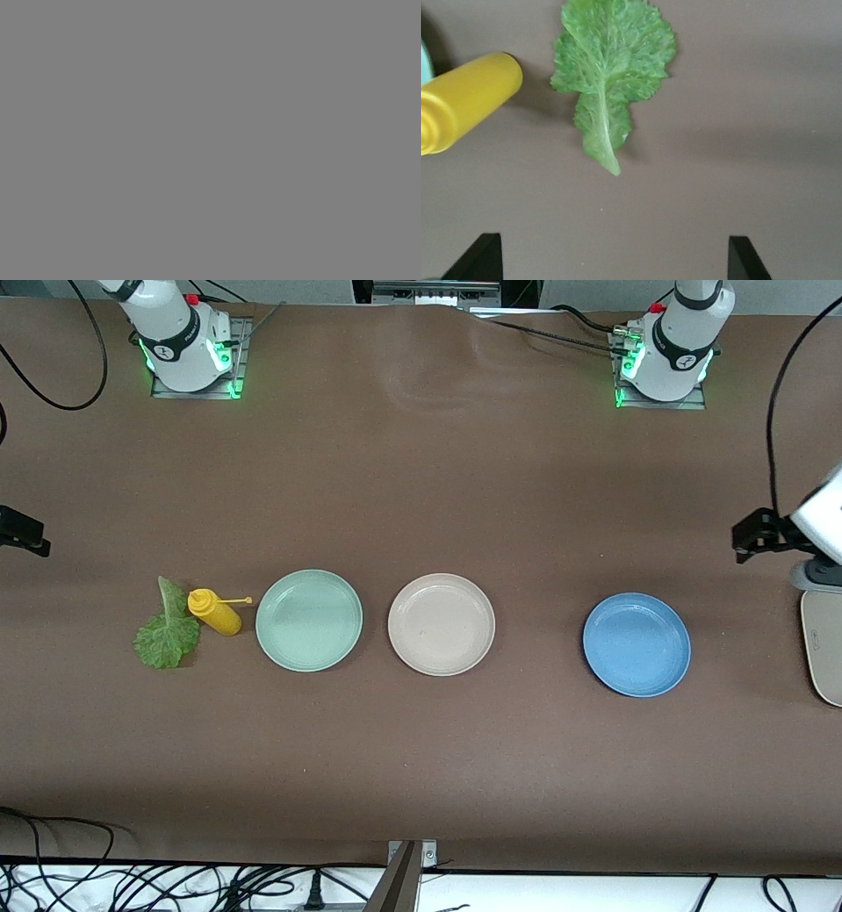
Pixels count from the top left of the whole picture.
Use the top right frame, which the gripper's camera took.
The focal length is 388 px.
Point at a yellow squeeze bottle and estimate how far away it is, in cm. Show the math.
Location: (453, 103)
Opposite edges: (432, 79), (461, 137)
Apparent size = √((461 − 432)² + (137 − 79)²) = 65 px
Actual size ≈ 4.7 cm
Distance from the camera = focal length × actual size ÷ apparent size = 388 × 4.7 ÷ 65 = 28.1 cm
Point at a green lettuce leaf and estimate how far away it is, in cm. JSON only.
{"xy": [611, 69], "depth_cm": 36.5}
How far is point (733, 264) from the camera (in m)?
0.139
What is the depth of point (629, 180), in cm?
42.5
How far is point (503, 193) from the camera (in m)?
0.443
